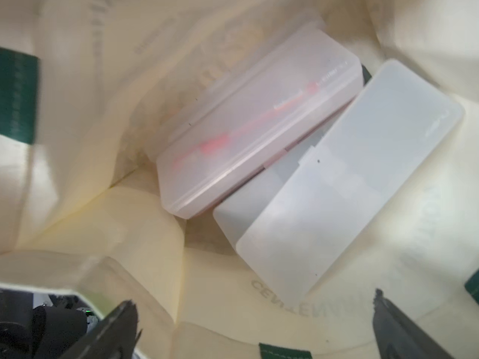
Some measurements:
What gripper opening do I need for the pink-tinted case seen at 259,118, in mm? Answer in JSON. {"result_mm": 89}
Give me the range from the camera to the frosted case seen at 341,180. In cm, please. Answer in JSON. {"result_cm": 20.3}
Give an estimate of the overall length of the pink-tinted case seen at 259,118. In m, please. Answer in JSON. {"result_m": 0.194}
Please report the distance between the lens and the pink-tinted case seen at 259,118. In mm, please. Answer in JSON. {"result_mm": 217}
